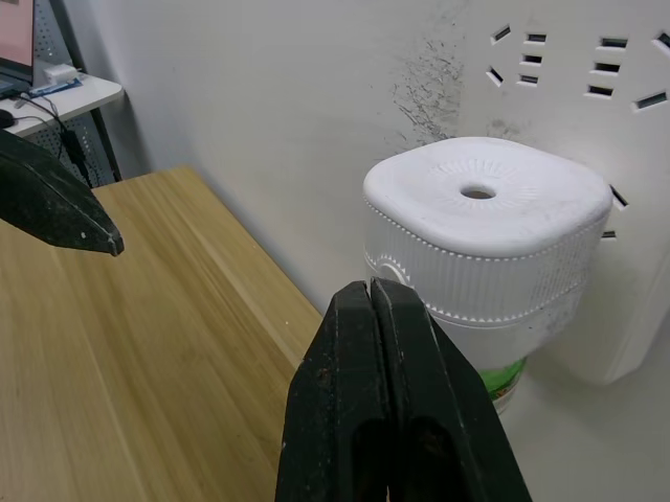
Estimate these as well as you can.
<question>Distance of pixel (587, 190) from the lens in cm? Tell me briefly.</question>
<answer>Maybe 11.6 cm.</answer>
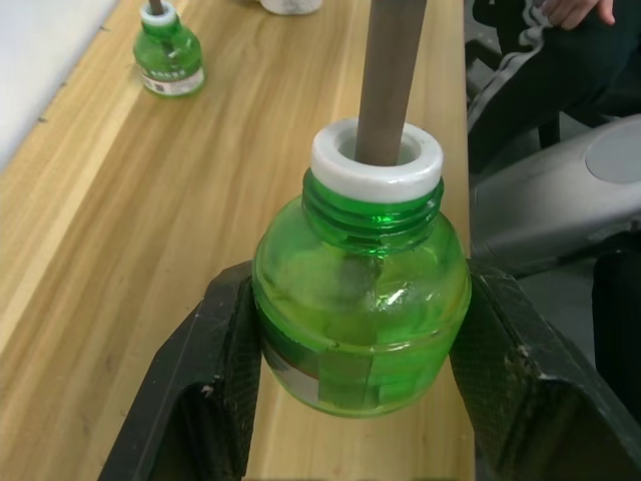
<question>Distance of pixel (293, 153) from the lens in cm? Tell me briefly.</question>
<answer>Maybe 26.4 cm.</answer>
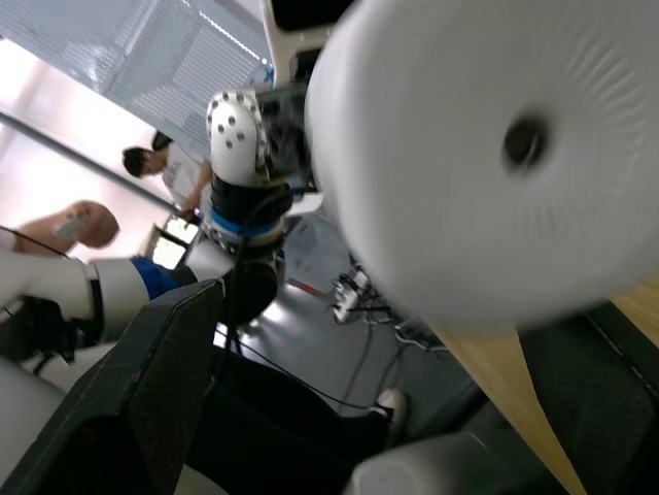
<question>Distance of pixel (407, 25) from the lens in cm? Tell me briefly.</question>
<answer>Maybe 6.1 cm.</answer>
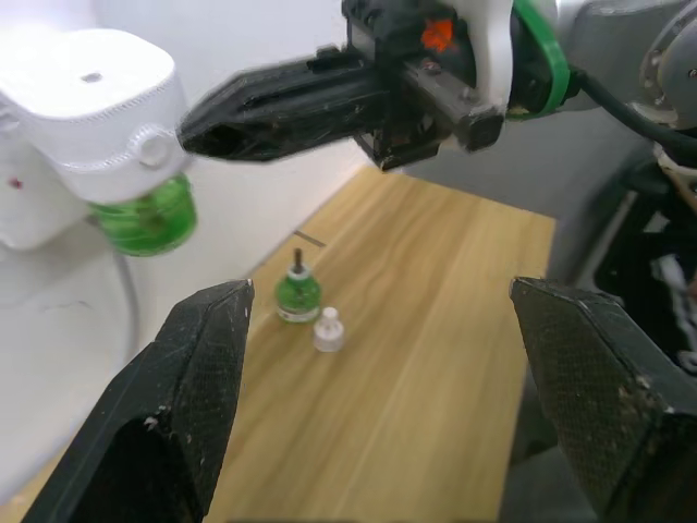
<question>Distance of pixel (361, 240) from the lens in cm? Tell me briefly.</question>
<answer>Maybe 52.7 cm.</answer>
